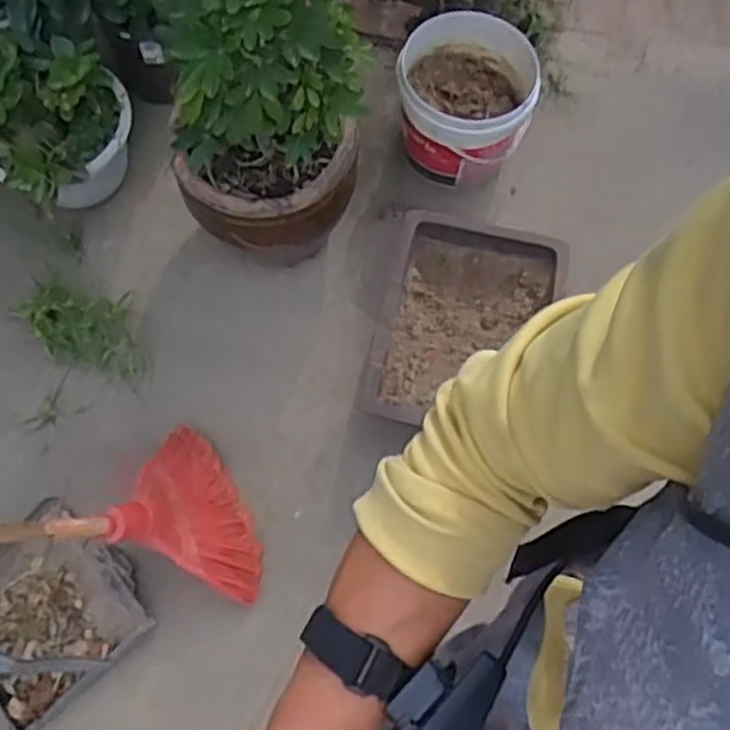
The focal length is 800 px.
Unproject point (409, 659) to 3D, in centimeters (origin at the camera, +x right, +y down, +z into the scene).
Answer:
(2.3, 15.0, 42.0)

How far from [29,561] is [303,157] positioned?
81.4 cm

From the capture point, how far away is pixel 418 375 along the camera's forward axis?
142.4cm

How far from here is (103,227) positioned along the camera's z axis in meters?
1.633

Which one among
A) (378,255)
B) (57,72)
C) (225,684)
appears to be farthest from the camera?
(378,255)

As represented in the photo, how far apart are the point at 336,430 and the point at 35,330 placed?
591mm

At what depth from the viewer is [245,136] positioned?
1.269 m

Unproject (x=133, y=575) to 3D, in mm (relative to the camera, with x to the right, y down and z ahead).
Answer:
(-382, 345, 1355)

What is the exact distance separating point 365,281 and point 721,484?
1379 millimetres

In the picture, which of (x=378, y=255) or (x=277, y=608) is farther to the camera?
(x=378, y=255)

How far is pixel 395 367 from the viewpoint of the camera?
141.7cm

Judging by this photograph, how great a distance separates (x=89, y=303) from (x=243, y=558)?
56.6 centimetres

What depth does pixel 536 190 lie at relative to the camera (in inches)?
68.62

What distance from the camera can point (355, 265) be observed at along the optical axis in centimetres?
160.5

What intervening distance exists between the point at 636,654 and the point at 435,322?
120.5 centimetres

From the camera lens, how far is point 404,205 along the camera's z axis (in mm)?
1679

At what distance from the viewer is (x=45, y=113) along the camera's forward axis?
141.7cm

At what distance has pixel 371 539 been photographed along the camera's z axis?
42.9 centimetres

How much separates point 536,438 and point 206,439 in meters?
1.191

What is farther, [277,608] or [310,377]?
[310,377]

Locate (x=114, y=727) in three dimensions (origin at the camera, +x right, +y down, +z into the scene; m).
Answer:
(-0.377, 0.545, 1.258)

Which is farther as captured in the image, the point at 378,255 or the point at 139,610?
the point at 378,255

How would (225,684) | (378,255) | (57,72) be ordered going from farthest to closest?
(378,255) > (57,72) > (225,684)
